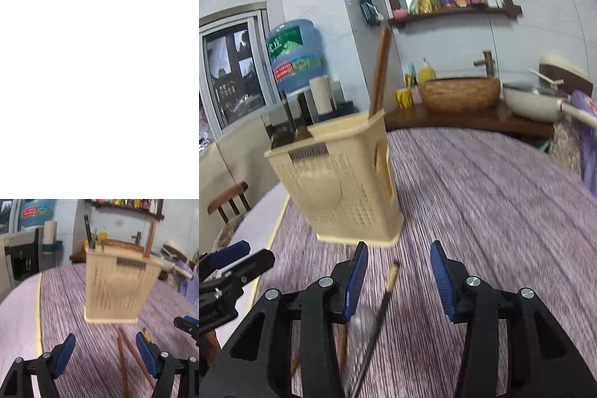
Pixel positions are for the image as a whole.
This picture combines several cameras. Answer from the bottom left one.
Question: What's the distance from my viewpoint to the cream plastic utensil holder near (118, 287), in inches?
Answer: Around 7.3 inches.

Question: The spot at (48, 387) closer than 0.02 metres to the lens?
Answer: No

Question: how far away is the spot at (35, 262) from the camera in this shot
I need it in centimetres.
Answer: Maybe 61.0 centimetres.

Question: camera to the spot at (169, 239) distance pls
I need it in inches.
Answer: It's roughly 34.4 inches from the lens.

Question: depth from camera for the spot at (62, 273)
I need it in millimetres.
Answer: It's 448 millimetres away.

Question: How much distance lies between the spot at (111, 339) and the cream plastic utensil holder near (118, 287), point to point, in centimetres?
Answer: The distance is about 10.6 centimetres.

